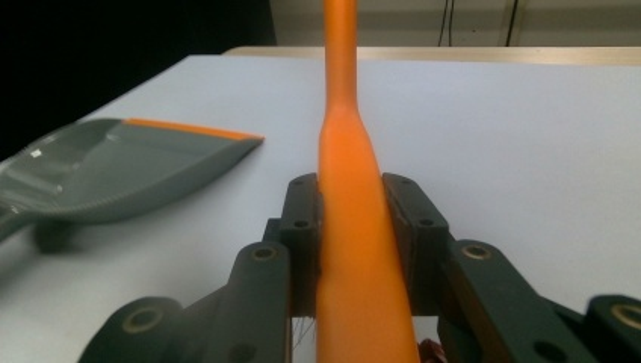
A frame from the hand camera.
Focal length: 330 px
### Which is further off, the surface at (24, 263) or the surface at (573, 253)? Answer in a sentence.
Between the surface at (24, 263) and the surface at (573, 253), the greater distance from the camera belongs to the surface at (24, 263).

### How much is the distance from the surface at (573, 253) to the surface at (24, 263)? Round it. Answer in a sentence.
The segment joining the surface at (573, 253) and the surface at (24, 263) has a length of 13 inches.

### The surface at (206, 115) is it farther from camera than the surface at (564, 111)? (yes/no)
yes

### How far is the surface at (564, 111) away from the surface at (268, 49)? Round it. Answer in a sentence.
A string stretched from the surface at (564, 111) to the surface at (268, 49) would measure 17 inches.

